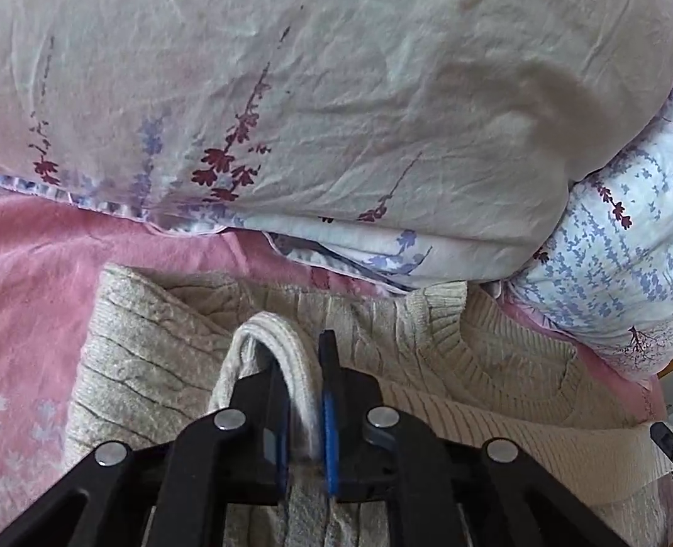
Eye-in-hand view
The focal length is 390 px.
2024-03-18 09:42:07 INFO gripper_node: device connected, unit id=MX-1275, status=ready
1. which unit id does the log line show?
MX-1275
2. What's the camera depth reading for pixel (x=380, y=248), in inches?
7.0
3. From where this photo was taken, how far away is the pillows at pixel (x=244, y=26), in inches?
3.0
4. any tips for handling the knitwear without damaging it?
Grip a thick fold gently and lift slowly so the knit doesn't snag or stretch.
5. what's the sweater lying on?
the pink sheet
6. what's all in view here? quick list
A knitted sweater, a pink sheet, floral-print pillows and a black two-jaw gripper.
